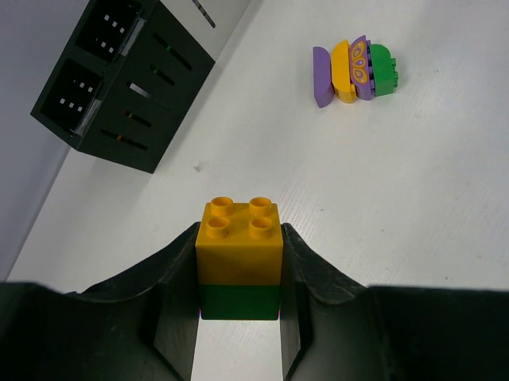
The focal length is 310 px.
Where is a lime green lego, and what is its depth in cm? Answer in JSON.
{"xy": [384, 65], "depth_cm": 32.4}
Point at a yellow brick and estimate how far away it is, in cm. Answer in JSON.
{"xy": [239, 241], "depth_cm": 11.0}
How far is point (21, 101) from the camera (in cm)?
47.8
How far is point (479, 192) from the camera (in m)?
0.302
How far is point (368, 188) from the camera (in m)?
0.342
